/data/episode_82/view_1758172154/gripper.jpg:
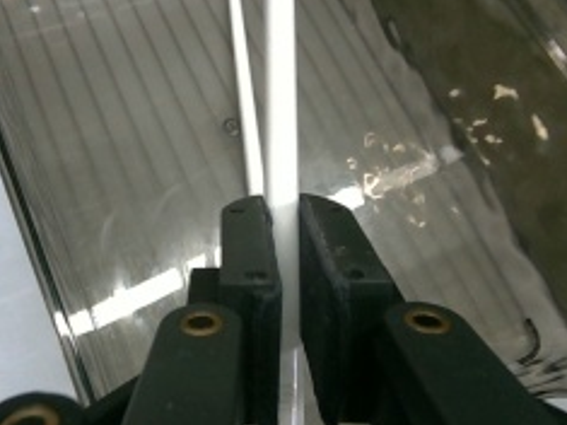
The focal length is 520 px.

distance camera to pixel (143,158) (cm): 19.7
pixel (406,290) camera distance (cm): 20.1
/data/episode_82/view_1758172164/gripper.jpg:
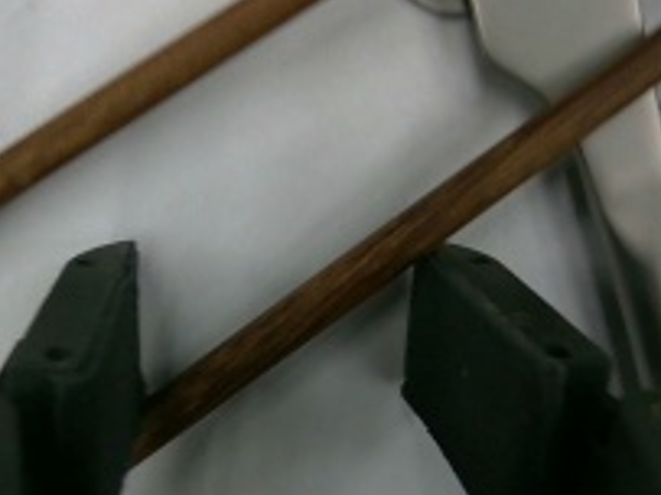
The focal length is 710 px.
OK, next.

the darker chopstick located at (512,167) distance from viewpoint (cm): 10.7
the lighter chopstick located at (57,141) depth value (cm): 9.7
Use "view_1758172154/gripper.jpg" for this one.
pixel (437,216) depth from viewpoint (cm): 21.5
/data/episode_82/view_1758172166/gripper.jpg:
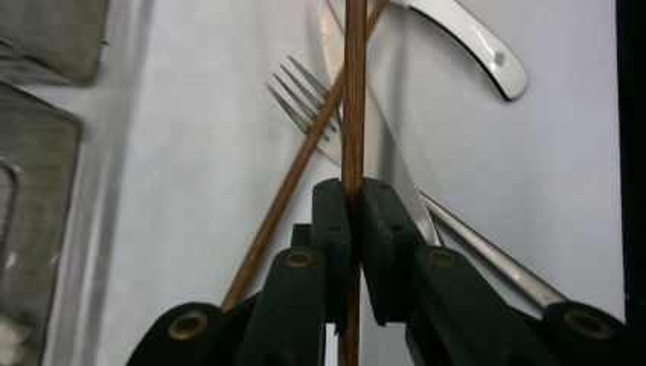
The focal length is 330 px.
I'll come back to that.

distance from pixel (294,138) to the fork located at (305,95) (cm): 2.3
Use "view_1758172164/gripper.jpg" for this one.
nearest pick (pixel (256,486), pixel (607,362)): pixel (607,362)
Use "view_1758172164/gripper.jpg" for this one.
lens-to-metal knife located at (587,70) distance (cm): 10.4
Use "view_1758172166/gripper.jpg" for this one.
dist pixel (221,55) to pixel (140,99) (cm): 4.8
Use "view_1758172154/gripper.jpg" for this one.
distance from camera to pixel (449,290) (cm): 20.6
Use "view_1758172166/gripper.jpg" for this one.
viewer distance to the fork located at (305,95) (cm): 16.6
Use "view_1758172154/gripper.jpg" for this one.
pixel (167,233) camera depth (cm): 19.0
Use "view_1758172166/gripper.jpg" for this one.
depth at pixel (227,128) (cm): 16.6
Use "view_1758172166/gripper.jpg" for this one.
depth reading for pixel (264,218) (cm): 15.9
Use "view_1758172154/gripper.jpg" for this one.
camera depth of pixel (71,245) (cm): 18.1
